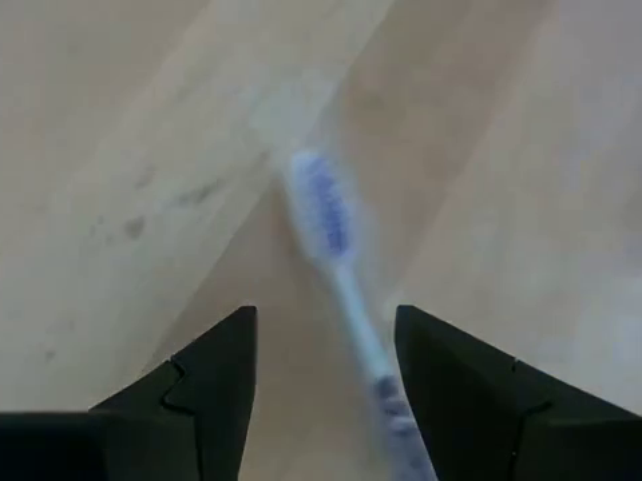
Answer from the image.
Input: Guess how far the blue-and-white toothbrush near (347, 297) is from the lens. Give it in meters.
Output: 0.12 meters.
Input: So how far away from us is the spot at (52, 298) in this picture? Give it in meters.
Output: 0.10 meters.
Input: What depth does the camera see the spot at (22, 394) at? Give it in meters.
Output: 0.10 meters.
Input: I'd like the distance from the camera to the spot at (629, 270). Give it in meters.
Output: 0.16 meters.
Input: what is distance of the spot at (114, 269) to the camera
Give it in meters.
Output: 0.11 meters.
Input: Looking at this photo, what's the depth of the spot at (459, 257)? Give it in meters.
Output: 0.14 meters.
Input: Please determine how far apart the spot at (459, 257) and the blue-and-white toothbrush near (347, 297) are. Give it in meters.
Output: 0.04 meters.
